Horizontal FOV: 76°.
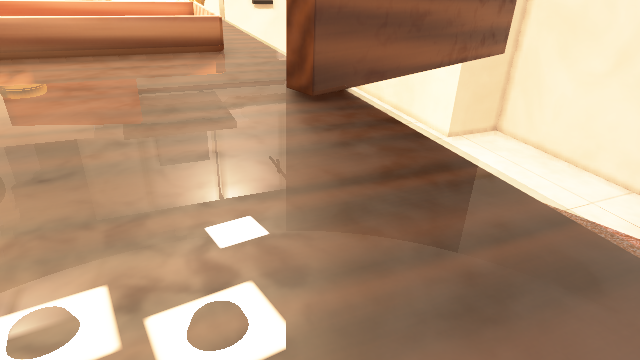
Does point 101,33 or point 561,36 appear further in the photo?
point 561,36

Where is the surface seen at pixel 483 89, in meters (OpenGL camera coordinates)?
(1.002, 0.555, -2.526)

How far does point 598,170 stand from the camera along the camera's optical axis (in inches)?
84.32

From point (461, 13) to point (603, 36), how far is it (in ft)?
6.125

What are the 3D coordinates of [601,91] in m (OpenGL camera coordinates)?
(1.412, 0.444, -2.067)

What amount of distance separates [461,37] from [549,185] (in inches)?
65.62

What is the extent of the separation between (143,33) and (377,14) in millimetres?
392

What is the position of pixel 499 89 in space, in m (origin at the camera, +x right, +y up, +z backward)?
(1.124, 0.566, -2.580)

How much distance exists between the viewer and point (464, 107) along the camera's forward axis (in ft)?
8.295

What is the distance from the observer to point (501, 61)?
248.6 cm

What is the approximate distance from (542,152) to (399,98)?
102.4cm

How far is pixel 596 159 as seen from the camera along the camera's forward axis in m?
2.143

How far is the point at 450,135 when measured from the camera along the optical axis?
2.583 m

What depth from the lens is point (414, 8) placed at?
0.550 meters

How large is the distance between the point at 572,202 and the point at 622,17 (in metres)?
0.902

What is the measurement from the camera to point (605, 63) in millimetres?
2029

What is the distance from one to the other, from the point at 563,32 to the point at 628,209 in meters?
0.988

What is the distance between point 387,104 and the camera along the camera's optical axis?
10.339 feet

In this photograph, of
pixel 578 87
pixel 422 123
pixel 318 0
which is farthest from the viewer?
pixel 422 123

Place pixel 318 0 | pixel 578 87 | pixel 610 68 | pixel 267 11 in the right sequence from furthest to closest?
1. pixel 267 11
2. pixel 578 87
3. pixel 610 68
4. pixel 318 0

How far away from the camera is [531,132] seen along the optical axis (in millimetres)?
2479

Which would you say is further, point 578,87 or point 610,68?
point 578,87

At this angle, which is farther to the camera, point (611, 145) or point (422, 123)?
point (422, 123)
